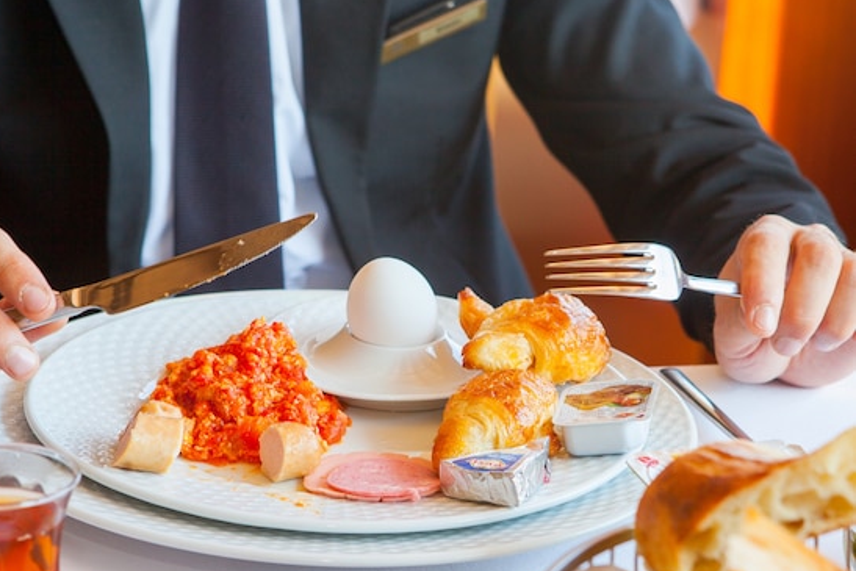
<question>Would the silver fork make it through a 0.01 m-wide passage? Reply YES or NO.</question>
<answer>NO</answer>
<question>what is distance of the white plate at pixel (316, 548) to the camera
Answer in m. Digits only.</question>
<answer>0.76</answer>
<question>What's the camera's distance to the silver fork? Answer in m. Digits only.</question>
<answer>0.97</answer>
